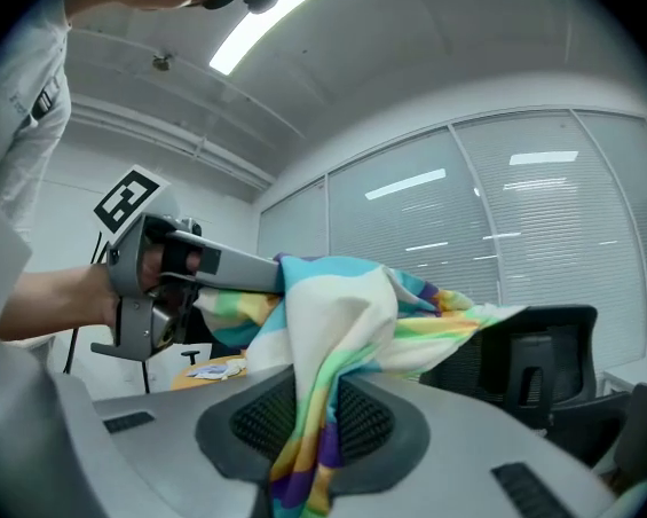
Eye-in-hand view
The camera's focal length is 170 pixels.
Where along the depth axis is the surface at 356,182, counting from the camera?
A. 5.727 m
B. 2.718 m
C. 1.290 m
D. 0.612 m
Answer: C.
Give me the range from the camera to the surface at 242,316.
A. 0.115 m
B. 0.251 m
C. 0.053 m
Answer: A.
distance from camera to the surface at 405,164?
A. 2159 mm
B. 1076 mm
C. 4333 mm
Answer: B.
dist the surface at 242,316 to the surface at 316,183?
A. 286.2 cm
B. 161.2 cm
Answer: B.
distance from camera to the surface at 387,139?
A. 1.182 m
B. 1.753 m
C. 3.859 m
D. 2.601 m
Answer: A.
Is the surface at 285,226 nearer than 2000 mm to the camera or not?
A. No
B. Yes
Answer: B.
